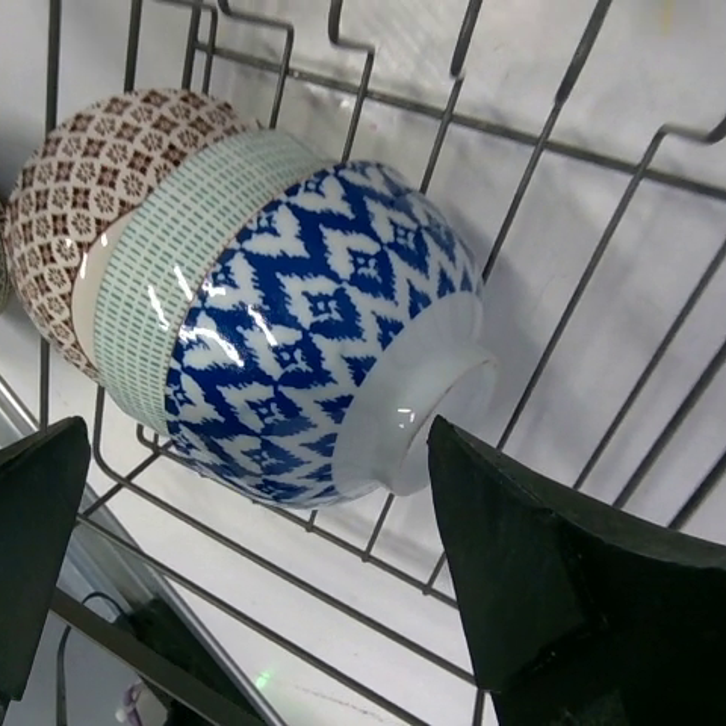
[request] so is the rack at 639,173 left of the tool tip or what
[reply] no
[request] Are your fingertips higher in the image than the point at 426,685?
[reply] yes
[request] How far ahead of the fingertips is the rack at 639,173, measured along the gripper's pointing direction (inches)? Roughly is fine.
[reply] 3
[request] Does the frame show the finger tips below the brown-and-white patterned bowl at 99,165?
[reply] yes
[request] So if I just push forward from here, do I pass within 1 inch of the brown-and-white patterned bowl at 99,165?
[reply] no
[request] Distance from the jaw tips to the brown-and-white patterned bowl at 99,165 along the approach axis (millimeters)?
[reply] 74
